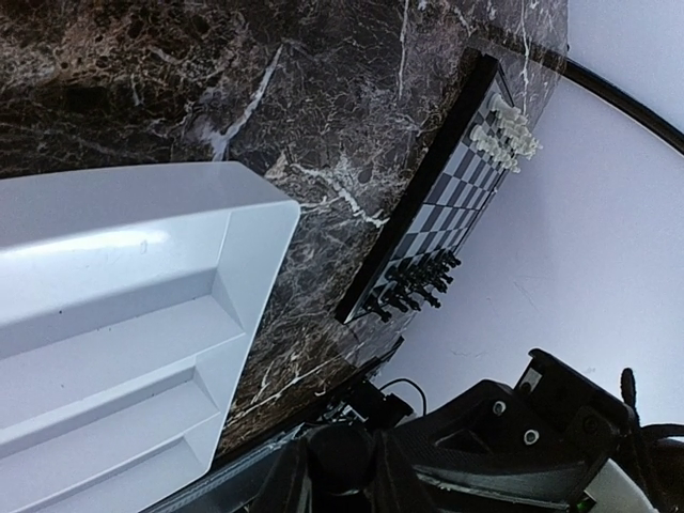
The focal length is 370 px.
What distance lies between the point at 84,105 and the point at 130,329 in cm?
10.3

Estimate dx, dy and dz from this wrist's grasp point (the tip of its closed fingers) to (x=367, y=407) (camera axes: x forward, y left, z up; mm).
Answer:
(563, -62, -230)

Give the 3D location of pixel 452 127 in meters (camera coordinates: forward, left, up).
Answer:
(0.282, -0.100, 0.108)

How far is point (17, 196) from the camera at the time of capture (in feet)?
0.25

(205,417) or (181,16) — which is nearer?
(181,16)

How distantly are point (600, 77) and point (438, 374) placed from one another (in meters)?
0.75

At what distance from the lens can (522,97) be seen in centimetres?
42.1

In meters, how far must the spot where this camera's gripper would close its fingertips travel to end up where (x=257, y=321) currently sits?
0.09

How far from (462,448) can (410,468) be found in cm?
8.7

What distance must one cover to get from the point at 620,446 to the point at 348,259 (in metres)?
0.24

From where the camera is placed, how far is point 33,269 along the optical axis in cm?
10.0

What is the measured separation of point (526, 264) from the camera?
69.5cm

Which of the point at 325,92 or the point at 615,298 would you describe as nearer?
the point at 325,92

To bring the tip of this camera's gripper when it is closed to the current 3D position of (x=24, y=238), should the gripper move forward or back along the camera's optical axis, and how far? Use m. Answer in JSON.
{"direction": "back", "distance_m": 0.024}

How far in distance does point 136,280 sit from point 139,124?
0.07m

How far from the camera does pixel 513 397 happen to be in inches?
5.63

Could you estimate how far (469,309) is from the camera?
0.77 m

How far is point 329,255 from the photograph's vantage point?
10.90 inches

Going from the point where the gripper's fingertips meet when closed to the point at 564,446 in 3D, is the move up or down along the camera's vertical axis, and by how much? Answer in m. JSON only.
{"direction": "down", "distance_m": 0.021}

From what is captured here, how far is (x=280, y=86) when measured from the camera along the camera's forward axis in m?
0.14

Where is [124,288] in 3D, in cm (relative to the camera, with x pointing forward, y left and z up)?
(14.1, 9.0, -1.3)

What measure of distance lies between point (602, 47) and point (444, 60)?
1.611ft

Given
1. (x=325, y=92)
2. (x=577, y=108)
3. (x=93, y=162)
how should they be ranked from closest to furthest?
(x=93, y=162) < (x=325, y=92) < (x=577, y=108)

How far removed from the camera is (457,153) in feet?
0.99

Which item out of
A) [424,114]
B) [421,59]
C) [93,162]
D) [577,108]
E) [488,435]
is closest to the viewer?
[93,162]

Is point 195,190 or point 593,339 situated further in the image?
point 593,339

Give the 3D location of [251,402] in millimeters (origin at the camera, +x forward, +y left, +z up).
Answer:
(353, 84, -149)
